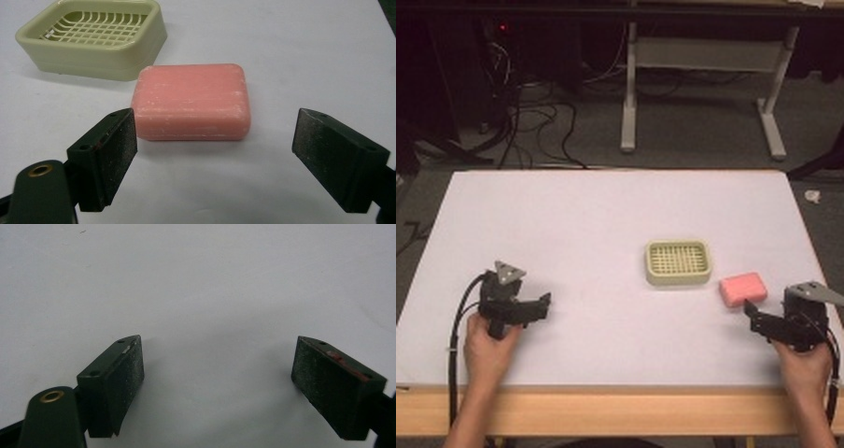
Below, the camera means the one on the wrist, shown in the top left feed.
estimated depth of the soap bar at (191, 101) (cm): 12.7
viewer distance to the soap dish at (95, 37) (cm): 20.4
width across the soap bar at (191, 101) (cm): 7.5
